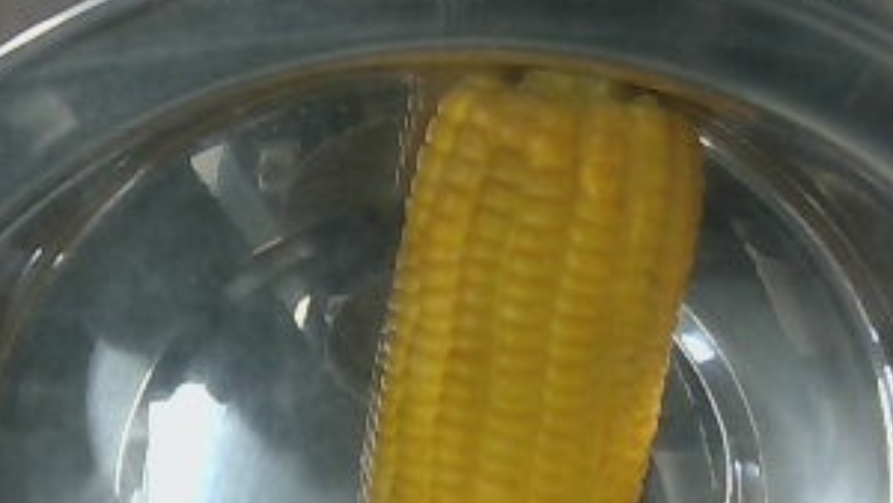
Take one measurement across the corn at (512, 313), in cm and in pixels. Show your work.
Physical size ≈ 4.8 cm
Edge pixels: (394, 291), (672, 344)
Apparent size = √((672 - 394)² + (344 - 291)²) = 283 px
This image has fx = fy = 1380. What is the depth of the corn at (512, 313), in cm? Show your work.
Depth = focal length × physical size / apparent size = 1380 × 4.8 / 283 = 23.4 cm
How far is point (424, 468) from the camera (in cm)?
23.7
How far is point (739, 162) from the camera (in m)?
0.24
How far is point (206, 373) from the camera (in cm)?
28.7
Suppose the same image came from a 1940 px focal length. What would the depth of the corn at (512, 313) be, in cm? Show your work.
Depth = focal length × physical size / apparent size = 1940 × 4.8 / 283 = 32.9 cm
